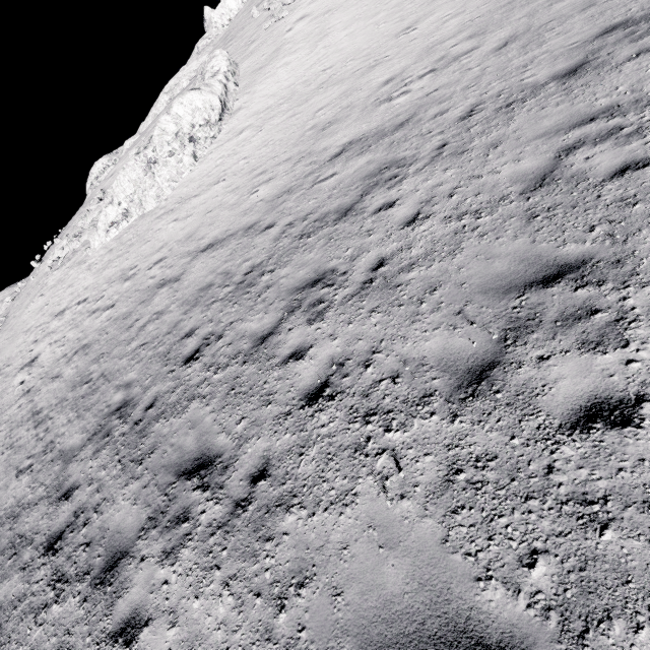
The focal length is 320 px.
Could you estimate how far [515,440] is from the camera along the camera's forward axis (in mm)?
3184

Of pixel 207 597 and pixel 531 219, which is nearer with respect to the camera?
pixel 207 597

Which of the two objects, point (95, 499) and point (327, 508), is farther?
point (95, 499)

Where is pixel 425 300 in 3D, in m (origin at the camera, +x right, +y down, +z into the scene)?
(1.55, -0.39, 5.04)

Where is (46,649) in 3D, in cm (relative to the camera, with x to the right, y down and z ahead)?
(-387, 450, 451)

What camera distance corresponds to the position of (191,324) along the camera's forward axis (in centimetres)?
878

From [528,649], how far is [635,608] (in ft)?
2.48

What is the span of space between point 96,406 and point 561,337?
34.1 feet

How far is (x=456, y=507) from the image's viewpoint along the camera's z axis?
3066 mm

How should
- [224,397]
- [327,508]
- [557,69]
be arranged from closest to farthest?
[327,508] < [224,397] < [557,69]

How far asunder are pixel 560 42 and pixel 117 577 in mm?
14841

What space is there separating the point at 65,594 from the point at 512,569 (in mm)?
6362

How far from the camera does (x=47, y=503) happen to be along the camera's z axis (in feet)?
23.2

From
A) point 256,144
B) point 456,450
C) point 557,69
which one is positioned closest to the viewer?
point 456,450

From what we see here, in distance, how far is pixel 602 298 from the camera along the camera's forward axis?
12.0 ft

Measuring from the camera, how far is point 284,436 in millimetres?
4684

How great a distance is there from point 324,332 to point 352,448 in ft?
7.34

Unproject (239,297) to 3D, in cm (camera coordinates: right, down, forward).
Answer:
(-220, -72, 834)

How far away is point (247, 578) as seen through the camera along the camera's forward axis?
3.62 meters

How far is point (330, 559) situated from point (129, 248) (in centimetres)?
1845

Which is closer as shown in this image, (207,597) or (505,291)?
(207,597)

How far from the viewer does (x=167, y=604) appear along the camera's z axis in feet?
12.9

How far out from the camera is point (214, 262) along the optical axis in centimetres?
1074
